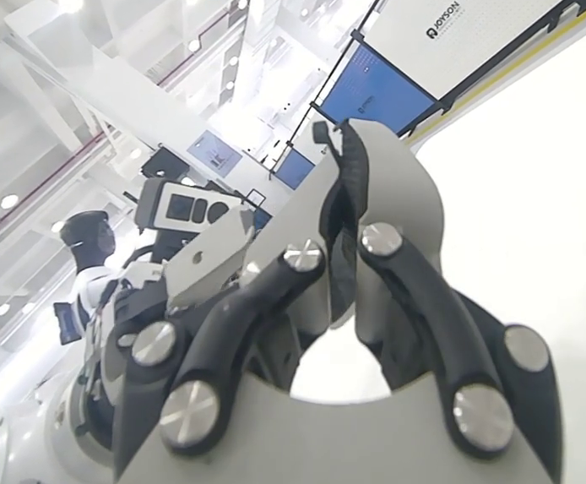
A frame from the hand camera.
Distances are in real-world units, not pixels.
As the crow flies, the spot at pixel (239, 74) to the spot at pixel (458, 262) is 27.0 feet.
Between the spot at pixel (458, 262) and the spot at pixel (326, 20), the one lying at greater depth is the spot at pixel (326, 20).
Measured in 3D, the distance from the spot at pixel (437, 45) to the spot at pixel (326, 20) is 17.7 feet.
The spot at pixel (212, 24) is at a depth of 24.8 feet.
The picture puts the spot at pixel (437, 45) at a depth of 8.4 feet.
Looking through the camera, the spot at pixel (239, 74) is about 25.3 feet away.
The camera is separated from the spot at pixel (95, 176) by 25.9 feet.
